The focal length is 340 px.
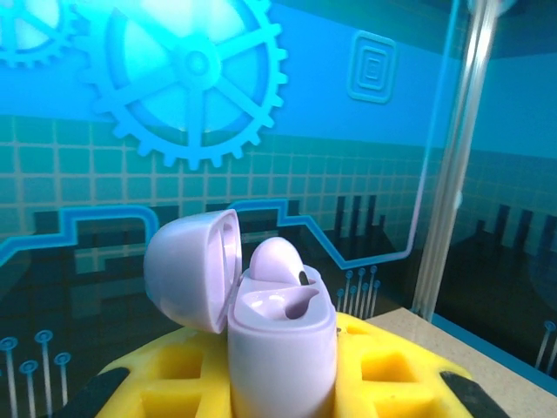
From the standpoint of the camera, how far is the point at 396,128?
27.19 inches

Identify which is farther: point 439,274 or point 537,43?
point 439,274

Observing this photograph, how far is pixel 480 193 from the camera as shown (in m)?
0.75

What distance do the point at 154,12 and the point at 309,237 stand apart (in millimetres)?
427

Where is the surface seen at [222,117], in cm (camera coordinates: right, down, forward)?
(-8.3, -13.3, 49.8)

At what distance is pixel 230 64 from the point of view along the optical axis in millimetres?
485

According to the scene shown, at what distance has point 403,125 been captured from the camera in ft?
2.29

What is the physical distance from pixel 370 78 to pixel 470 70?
27.6 centimetres

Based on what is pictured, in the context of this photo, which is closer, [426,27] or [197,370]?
[197,370]

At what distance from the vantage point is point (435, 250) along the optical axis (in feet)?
2.70

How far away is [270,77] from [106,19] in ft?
0.75

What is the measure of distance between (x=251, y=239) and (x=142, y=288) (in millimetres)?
183

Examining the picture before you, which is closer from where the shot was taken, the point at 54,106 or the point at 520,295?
the point at 54,106

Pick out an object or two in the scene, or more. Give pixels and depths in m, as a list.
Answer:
- lilac charging case (280, 348): 0.053 m

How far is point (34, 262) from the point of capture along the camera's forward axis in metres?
0.41

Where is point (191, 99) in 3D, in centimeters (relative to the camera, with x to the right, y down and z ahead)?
(-12.0, -15.1, 46.9)

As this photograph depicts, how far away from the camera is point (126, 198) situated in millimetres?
455

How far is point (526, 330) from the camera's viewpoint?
685 millimetres
